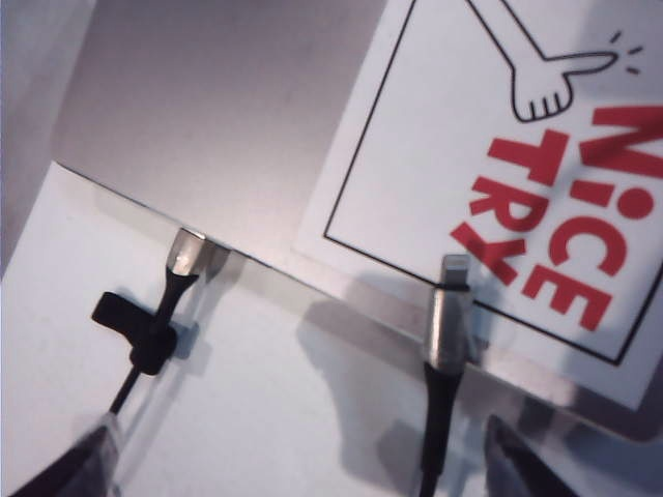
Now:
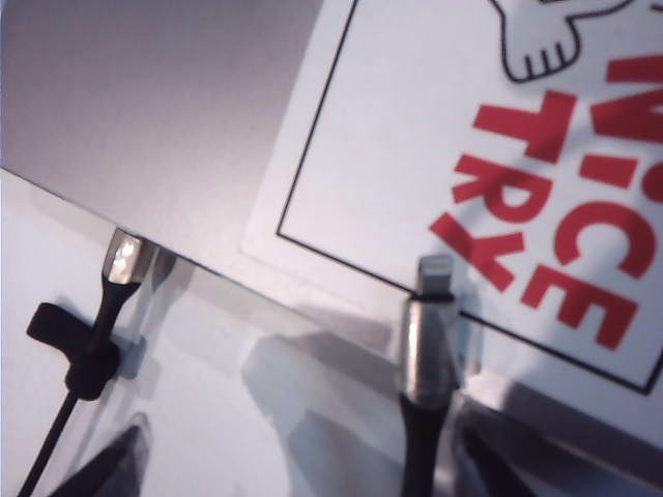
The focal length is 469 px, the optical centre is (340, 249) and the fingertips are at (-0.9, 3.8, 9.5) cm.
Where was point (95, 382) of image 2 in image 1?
[155, 360]
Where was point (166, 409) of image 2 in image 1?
[215, 384]
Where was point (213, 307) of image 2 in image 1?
[260, 297]
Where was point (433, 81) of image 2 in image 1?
[456, 118]
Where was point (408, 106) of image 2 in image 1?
[435, 137]
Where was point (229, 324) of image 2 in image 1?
[275, 312]
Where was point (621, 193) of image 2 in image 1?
[601, 210]
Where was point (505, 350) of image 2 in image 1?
[508, 331]
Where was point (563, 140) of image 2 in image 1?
[558, 168]
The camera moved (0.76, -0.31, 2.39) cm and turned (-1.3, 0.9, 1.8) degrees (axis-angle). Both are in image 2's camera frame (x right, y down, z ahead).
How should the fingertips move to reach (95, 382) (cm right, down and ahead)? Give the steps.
Match in image 1: (155, 360)
Lens distortion: small
With the camera's turn undone = (155, 360) rotated by (1.3, -0.9, -1.8) degrees = (151, 355)
Disparity in x = 151 − 95 = 56 px
Pixels from centre = 151 − 340 = -189 px
Depth = (focal length × move right − pixels from centre × move ahead) ÷ disparity = (469 × 0.76 − (-189) × 2.39) ÷ 56 = (356.44 − (-451.71)) ÷ 56 = 808.15 ÷ 56 = 14.4 cm
Right of the camera = (x − centre x) × depth ÷ focal length = (95 − 340) × 14.4 ÷ 469 = -7.5 cm
Down from the camera = (y − centre y) × depth ÷ focal length = (382 − 249) × 14.4 ÷ 469 = 4.1 cm
From the fingertips = (right, down, depth) − fingertips = (-7.5, 4.1, 14.4) − (-0.9, 3.8, 9.5) = (-6.6, 0.3, 4.9) cm
Between the fingers? no
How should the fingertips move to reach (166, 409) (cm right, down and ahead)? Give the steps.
Match in image 1: (215, 384)
Lens distortion: small
With the camera's turn undone = (215, 384) rotated by (1.3, -0.9, -1.8) degrees = (212, 377)
Disparity in x = 212 − 166 = 46 px
Pixels from centre = 212 − 340 = -128 px
Depth = (focal length × move right − pixels from centre × move ahead) ÷ disparity = (469 × 0.76 − (-128) × 2.39) ÷ 46 = (356.44 − (-305.92)) ÷ 46 = 662.36 ÷ 46 = 14.4 cm
Right of the camera = (x − centre x) × depth ÷ focal length = (166 − 340) × 14.4 ÷ 469 = -5.3 cm
Down from the camera = (y − centre y) × depth ÷ focal length = (409 − 249) × 14.4 ÷ 469 = 4.9 cm
From the fingertips = (right, down, depth) − fingertips = (-5.3, 4.9, 14.4) − (-0.9, 3.8, 9.5) = (-4.4, 1.1, 4.9) cm
Between the fingers? no
